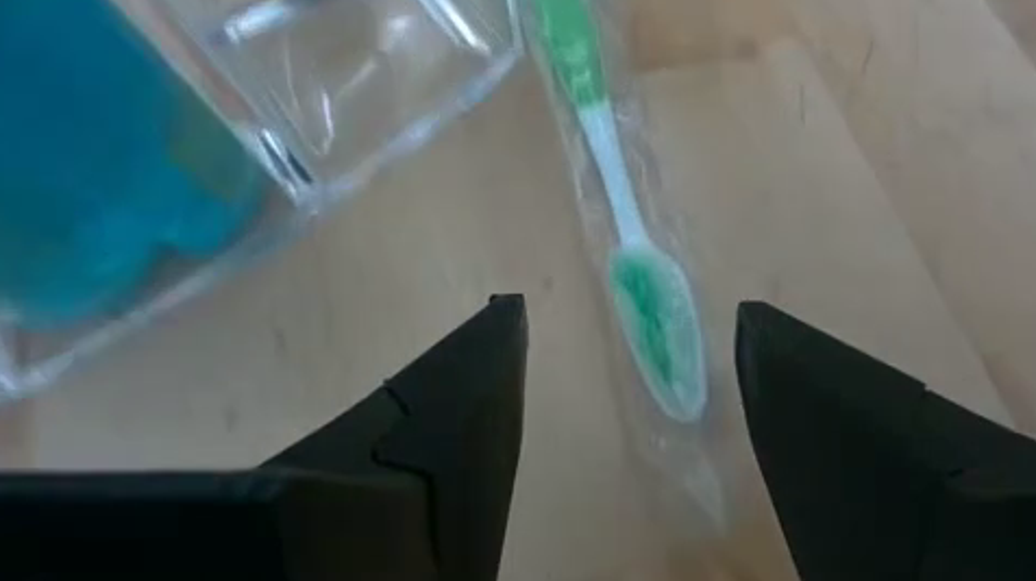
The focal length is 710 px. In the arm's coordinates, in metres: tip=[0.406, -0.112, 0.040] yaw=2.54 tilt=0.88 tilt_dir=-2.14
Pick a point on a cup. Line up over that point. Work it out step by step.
Cup: pixel (127, 133)
Where the gripper would land: (629, 376)
Offset right in the picture: about -0.080 m
Offset up in the picture: about 0.028 m
Picture right, in the arm's axes = (cos(yaw), sin(yaw)) = (cos(2.54), sin(2.54)) = (-0.824, 0.566)
Picture up, in the arm's axes = (-sin(yaw), cos(yaw)) = (-0.566, -0.824)
Move = offset right * picture right + offset up * picture up = -0.080 * (-0.824, 0.566) + 0.028 * (-0.566, -0.824) = (0.050, -0.068) m
New position = tip + move = (0.406, -0.112) + (0.050, -0.068) = (0.456, -0.180) m
Length of the move = sqrt(0.050^2 + (-0.068)^2) = 0.084 m
Lined up already (within 0.02 m)? 0.084 >= 0.02, so no
